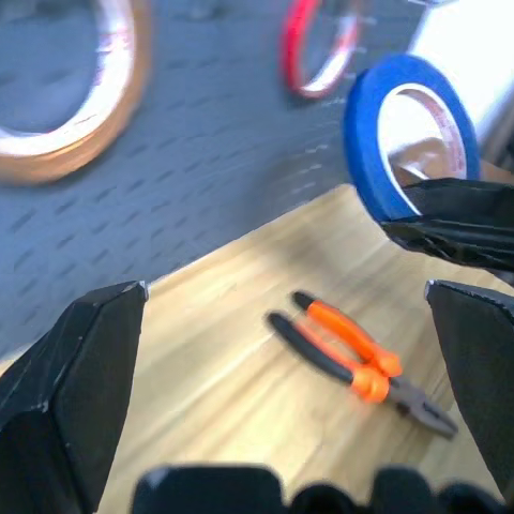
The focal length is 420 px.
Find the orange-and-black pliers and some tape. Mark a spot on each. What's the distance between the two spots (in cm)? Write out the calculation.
Orange-and-black pliers: at (376, 379), depth ≈ 30.9 cm
Tape: at (409, 75), depth ≈ 23.3 cm
Offset in the image plane ≈ 19.1 cm
Depth offset = 30.9 − 23.3 = 7.6 cm
Total distance = √(offset in the image plane² + depth offset²) = √(19.1² + 7.6²) = 20.6 cm
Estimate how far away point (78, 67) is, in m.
0.183
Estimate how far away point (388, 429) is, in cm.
30.0
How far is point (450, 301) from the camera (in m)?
0.098
